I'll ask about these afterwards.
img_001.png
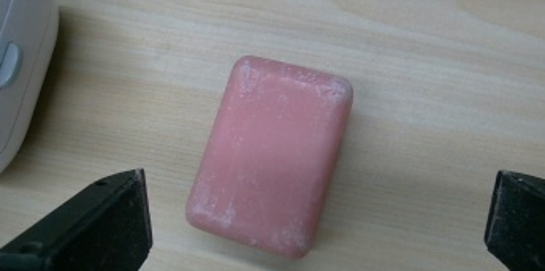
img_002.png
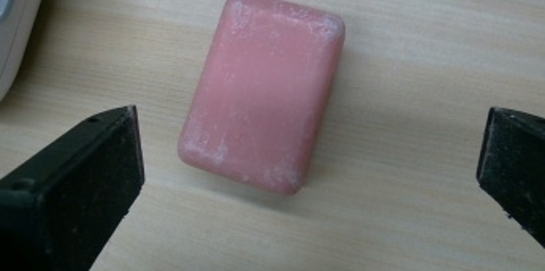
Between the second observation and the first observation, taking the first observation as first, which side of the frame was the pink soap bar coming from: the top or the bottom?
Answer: the bottom
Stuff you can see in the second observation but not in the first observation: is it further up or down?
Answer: down
